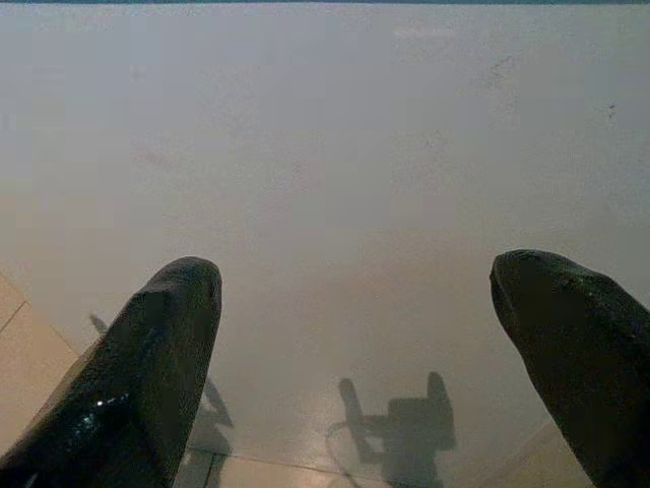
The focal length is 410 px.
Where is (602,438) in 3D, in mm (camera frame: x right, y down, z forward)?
(47, 33, 69)

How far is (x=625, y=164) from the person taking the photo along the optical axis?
0.627 feet

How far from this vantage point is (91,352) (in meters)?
0.064

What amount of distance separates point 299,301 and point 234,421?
35.9 cm

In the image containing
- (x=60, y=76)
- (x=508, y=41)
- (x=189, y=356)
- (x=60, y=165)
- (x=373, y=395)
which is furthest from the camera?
(x=373, y=395)

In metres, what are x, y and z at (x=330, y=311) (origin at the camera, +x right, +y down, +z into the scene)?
(0.005, 0.055, 0.318)

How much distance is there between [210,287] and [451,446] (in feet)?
1.674

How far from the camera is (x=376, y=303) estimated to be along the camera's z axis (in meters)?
0.300

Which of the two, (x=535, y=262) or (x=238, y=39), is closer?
(x=535, y=262)

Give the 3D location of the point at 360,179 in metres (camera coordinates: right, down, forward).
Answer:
(0.019, -0.033, 0.222)

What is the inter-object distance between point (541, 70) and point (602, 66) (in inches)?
0.87

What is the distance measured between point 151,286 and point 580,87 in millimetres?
180

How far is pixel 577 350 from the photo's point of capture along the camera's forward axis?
0.074m

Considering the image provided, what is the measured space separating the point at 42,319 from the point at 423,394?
39.3 centimetres

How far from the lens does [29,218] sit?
295 mm

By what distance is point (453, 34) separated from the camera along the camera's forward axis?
16.2cm

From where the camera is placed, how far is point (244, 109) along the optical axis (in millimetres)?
201

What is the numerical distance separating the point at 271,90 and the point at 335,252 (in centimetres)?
11.3

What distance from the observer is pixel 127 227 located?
28.4cm

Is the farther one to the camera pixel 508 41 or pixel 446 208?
pixel 446 208

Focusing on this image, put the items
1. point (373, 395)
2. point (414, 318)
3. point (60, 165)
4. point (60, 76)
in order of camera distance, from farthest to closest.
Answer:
point (373, 395), point (414, 318), point (60, 165), point (60, 76)

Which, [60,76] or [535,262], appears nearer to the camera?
[535,262]

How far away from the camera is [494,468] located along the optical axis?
1.753 feet
